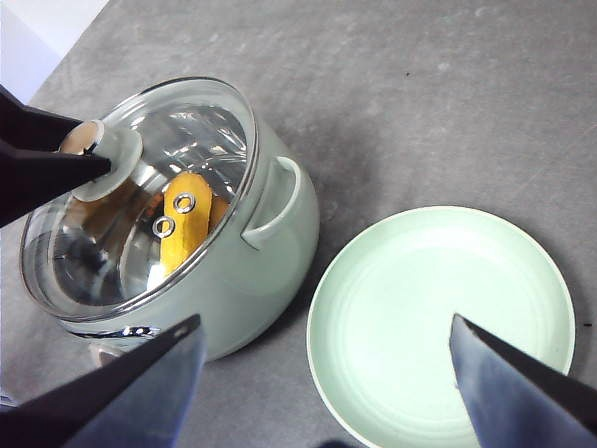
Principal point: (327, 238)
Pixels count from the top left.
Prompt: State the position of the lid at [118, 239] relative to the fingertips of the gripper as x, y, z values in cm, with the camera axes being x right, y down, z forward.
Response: (-21.9, -2.5, 34.0)

